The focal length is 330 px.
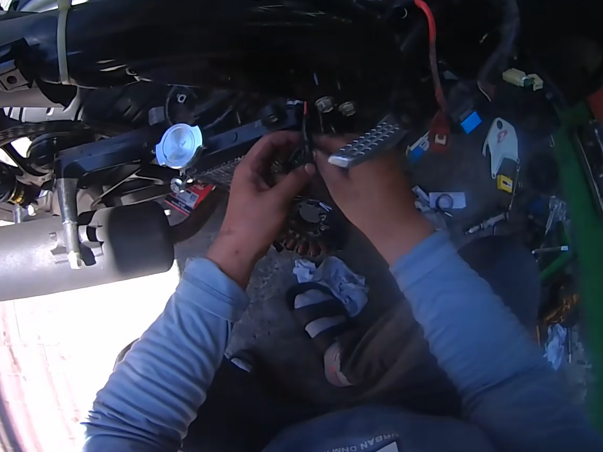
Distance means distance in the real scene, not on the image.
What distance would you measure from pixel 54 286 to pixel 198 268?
0.238m

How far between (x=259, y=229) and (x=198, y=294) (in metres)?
0.086

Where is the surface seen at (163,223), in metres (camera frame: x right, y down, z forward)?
(-0.195, 0.000, 0.429)

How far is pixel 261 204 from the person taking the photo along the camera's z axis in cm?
31.5

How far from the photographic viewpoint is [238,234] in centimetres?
31.3

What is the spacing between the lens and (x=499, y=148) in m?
0.756

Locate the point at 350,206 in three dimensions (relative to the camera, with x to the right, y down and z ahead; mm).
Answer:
(49, -19, 327)

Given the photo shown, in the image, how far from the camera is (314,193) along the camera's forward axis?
15.47 inches

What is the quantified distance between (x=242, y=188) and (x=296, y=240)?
131 mm

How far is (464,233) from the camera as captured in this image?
0.746m

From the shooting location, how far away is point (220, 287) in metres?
0.297

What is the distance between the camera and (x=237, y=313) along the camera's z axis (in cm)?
32.1

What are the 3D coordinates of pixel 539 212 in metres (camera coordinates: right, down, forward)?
(0.676, -0.018, 0.744)

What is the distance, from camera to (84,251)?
0.348 m

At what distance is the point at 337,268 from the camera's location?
0.736 m

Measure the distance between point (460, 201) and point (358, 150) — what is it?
2.122ft
